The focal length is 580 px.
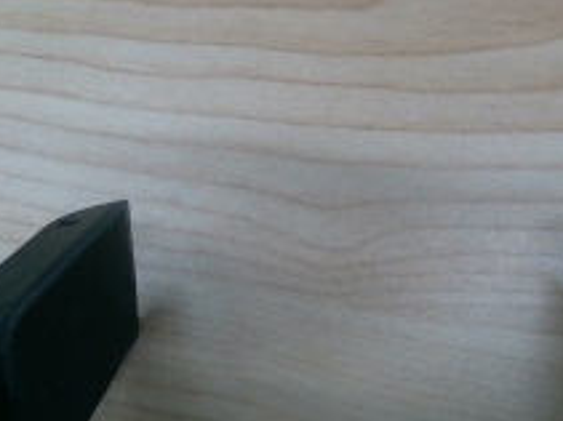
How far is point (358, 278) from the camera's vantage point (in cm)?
14.5

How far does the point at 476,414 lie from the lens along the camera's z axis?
130 millimetres

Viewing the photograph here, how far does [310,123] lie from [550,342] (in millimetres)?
85

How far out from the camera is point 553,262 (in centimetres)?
14.4

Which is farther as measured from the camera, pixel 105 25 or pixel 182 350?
pixel 105 25

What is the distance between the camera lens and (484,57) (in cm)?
17.3

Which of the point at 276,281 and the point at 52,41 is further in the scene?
the point at 52,41

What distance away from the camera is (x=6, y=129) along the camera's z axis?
0.549 ft

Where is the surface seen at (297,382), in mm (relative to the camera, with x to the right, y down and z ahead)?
(4, 40, 134)

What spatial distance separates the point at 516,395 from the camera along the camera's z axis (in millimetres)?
131

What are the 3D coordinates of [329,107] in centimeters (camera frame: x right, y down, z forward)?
(1.4, -3.0, 16.7)

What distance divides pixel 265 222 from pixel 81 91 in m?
0.069

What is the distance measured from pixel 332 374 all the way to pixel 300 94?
8.0cm

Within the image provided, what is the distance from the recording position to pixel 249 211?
0.504ft

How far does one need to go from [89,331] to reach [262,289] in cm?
6.3

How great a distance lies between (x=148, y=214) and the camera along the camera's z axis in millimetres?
154

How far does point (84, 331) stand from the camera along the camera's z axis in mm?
85

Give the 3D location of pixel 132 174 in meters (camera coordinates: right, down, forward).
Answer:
(-0.040, -0.010, 0.160)

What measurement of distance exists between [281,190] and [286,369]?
0.047m

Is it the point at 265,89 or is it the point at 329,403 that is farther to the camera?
the point at 265,89
